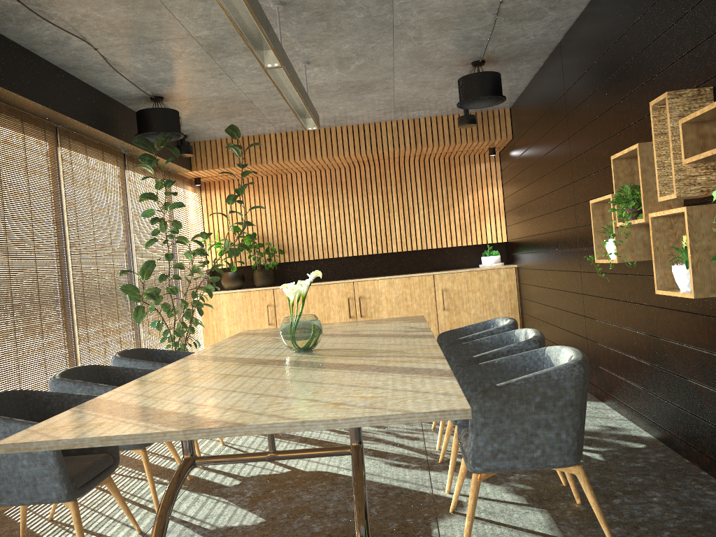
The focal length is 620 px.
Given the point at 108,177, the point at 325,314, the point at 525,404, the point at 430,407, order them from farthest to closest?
the point at 325,314 → the point at 108,177 → the point at 525,404 → the point at 430,407

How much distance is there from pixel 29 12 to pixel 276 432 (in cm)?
385

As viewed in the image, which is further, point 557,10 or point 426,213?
point 426,213

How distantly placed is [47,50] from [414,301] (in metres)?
5.92

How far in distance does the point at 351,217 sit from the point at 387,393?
7.53 meters

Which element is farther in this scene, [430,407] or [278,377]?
[278,377]

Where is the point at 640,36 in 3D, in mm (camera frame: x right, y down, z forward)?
(1925, -1583, 4221)

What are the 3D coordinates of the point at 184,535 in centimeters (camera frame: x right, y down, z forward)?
(-101, 156, 363)

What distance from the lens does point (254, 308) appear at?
375 inches

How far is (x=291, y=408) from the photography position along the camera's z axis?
2.50 metres

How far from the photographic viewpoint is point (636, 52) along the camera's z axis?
14.2 feet

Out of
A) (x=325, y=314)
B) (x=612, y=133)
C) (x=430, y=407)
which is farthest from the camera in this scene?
(x=325, y=314)

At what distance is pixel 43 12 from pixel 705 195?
454cm

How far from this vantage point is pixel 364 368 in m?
3.30

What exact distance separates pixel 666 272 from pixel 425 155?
6.24 m

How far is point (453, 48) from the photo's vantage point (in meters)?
6.03

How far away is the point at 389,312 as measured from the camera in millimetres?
9409

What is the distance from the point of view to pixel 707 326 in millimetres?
3671

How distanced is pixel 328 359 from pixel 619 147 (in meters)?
2.84

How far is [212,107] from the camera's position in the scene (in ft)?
24.0

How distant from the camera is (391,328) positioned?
5.21 meters

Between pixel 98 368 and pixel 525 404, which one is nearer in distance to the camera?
pixel 525 404

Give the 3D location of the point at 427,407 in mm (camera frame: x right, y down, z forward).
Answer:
(259, 519, 2307)
